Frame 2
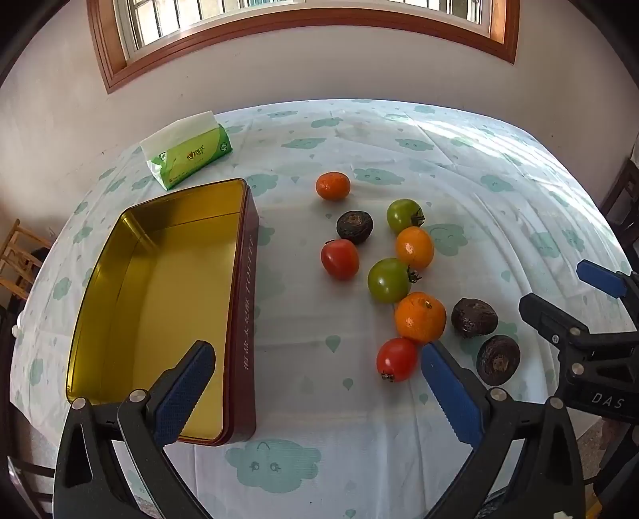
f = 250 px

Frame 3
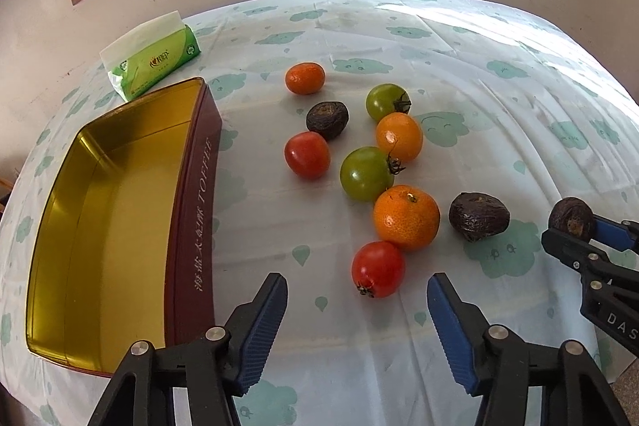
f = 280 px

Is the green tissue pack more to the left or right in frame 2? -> left
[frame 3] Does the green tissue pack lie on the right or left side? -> left
